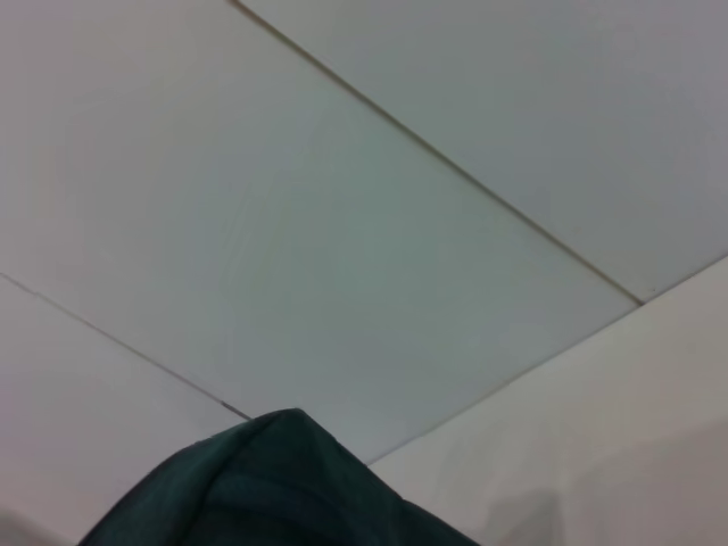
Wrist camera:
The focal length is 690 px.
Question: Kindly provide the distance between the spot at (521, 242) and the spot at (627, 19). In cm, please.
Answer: 14.2

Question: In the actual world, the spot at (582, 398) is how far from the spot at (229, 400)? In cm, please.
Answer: 35.3

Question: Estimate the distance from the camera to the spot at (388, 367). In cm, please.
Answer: 53.7

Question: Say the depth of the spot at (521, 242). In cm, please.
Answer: 41.6

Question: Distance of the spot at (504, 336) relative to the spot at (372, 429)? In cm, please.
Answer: 18.4

